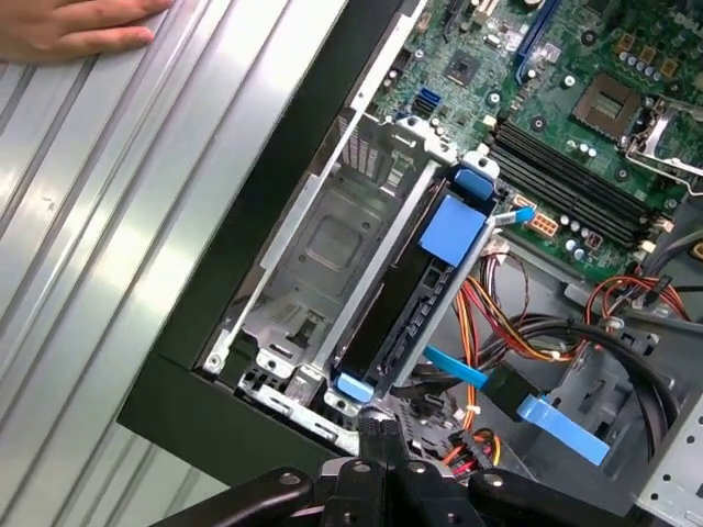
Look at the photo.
From where this photo was taken, how far away is the disk?
7.9 inches
At which pixel can you see the drive cage, and how far away, in inches?
[320, 253], 13.9 inches
